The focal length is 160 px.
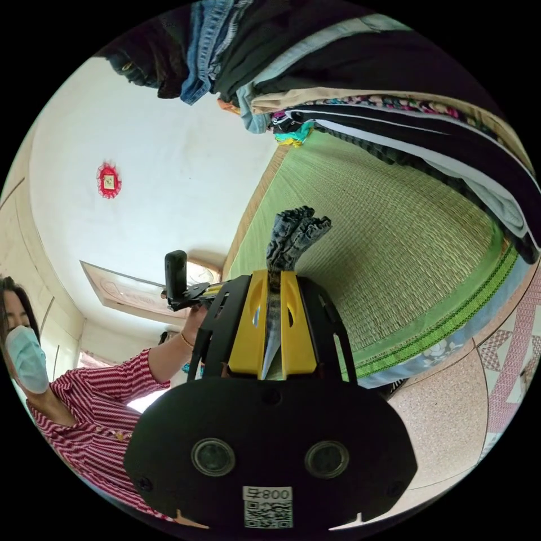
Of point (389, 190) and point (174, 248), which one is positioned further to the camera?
point (174, 248)

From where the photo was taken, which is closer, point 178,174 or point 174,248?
point 178,174

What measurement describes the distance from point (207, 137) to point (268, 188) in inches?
24.05

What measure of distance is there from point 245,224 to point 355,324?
106.4 cm

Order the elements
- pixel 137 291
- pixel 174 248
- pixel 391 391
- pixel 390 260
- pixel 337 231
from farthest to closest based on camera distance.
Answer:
pixel 137 291, pixel 174 248, pixel 391 391, pixel 337 231, pixel 390 260

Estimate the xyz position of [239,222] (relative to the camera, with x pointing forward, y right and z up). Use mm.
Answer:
(1312, -292, 447)

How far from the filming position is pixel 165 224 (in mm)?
1185

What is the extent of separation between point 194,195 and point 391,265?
133.5 centimetres

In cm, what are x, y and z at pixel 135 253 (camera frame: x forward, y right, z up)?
(132.8, -149.5, 22.6)

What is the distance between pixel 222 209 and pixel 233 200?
11.9 cm

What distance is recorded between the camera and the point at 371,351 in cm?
18.3

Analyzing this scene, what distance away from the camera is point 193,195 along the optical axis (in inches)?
42.24

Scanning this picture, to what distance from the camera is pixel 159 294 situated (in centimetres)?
189.4

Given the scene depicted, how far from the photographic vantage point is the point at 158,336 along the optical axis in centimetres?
289.3

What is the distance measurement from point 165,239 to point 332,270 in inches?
61.08

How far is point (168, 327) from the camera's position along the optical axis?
2.59m

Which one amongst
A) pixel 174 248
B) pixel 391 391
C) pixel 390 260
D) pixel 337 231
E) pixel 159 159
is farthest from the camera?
pixel 174 248

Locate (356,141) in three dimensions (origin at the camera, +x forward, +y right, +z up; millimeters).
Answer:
(235, 175, 280)

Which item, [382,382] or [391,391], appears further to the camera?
[391,391]

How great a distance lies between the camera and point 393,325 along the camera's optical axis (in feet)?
0.55

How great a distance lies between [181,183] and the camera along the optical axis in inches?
38.79

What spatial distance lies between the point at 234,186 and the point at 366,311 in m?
1.22

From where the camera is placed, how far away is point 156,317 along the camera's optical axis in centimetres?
239.8
